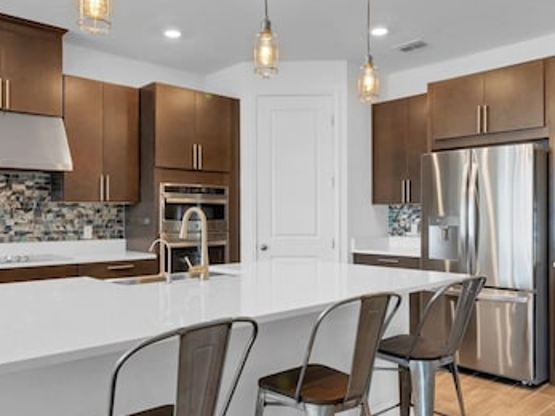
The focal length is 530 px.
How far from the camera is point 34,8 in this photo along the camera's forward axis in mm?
3708

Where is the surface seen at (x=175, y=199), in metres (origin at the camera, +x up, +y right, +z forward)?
(0.07, -0.88, 4.58)

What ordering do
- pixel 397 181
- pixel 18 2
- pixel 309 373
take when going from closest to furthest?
1. pixel 309 373
2. pixel 18 2
3. pixel 397 181

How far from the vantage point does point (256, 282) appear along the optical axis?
248 centimetres

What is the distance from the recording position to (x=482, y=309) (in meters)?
3.96

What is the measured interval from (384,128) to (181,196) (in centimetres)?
210

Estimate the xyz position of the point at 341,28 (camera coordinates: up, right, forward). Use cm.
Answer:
(140, 50, 419)

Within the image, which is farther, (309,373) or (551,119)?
(551,119)

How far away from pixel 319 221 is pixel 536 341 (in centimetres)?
210

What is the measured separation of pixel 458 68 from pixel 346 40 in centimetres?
122

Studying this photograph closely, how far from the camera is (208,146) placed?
4850 mm

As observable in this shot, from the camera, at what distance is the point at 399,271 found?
3.00 metres

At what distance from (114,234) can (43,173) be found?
2.72ft

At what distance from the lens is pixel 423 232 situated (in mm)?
4377

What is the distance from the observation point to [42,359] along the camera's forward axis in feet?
4.03

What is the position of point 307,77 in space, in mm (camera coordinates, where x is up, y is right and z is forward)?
(1230, 285, 5085)

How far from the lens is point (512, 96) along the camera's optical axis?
13.4ft

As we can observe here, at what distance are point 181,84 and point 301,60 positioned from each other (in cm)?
125

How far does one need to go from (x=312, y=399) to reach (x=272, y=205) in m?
3.33

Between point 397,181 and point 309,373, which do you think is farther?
point 397,181

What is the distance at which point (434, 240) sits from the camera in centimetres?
427

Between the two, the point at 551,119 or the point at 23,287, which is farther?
the point at 551,119

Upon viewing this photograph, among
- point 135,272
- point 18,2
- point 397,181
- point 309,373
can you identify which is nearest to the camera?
point 309,373
